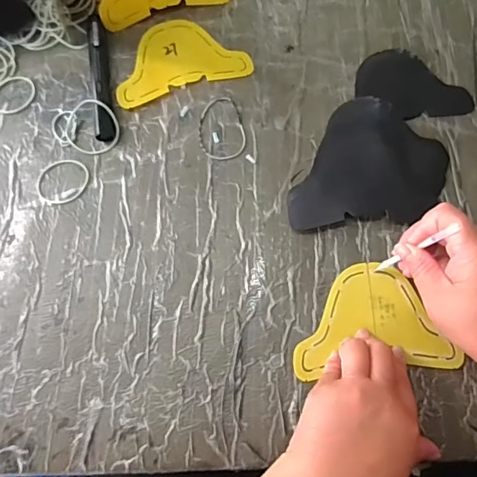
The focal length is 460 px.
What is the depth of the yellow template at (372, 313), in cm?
39.4
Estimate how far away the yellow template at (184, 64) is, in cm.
48.2
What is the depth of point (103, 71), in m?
0.455
